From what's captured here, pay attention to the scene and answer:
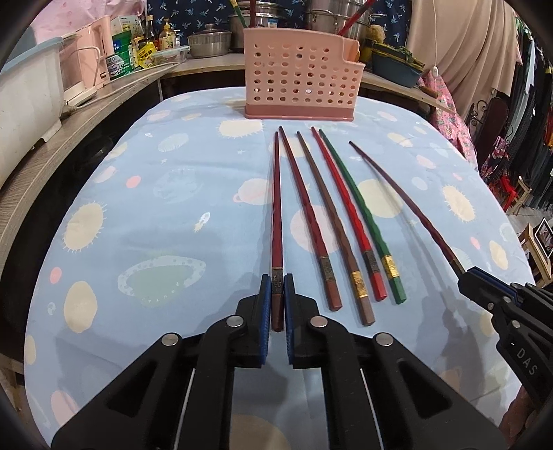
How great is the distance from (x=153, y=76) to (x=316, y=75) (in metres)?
0.380

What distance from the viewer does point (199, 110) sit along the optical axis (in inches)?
12.47

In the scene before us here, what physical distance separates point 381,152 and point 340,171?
0.092 meters

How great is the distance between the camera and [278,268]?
13.9 cm

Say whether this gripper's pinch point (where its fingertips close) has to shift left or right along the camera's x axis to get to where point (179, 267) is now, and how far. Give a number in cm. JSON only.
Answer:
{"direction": "left", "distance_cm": 7.1}

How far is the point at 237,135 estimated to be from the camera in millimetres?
257

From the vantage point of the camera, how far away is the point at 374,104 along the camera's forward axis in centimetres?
41.0

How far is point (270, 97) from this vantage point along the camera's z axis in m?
0.277

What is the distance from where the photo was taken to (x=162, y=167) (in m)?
0.212

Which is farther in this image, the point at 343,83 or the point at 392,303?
the point at 343,83

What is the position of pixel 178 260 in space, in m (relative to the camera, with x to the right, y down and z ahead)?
(-0.074, 0.027, 0.145)

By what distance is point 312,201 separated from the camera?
189 millimetres

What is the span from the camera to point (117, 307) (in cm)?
11.5

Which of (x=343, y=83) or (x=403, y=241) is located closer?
(x=403, y=241)

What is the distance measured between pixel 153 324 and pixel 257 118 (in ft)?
0.970

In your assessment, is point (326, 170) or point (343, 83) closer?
point (326, 170)

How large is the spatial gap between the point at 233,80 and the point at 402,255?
0.662 metres

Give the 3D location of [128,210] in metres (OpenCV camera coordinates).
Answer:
(-0.146, -0.013, 0.171)

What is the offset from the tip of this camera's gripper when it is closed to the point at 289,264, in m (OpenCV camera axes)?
(0.009, -0.006, 0.019)

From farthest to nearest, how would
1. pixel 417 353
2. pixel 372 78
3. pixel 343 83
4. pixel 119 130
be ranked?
pixel 372 78 > pixel 119 130 > pixel 343 83 > pixel 417 353

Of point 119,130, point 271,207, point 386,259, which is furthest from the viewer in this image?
point 119,130

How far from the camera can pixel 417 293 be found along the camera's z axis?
13.6 cm

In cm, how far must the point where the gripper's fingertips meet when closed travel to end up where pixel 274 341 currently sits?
3.9

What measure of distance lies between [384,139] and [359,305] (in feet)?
0.878

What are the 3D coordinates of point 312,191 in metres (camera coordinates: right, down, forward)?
(0.034, -0.031, 0.197)

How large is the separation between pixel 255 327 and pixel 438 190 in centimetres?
27.6

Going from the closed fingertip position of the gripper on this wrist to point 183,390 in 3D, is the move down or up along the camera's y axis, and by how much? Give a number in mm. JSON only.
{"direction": "down", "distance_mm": 23}
